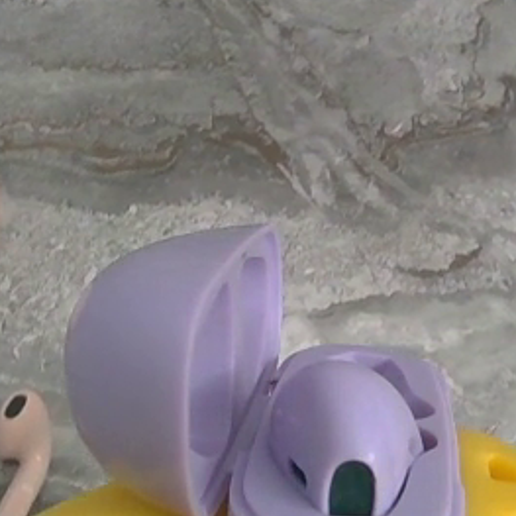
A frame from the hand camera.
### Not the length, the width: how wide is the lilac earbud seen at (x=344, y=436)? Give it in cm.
1.3

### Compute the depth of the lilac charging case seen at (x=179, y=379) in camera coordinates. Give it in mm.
58

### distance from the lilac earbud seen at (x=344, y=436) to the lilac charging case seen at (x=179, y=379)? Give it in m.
0.014

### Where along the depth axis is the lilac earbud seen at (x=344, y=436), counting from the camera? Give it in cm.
6.1

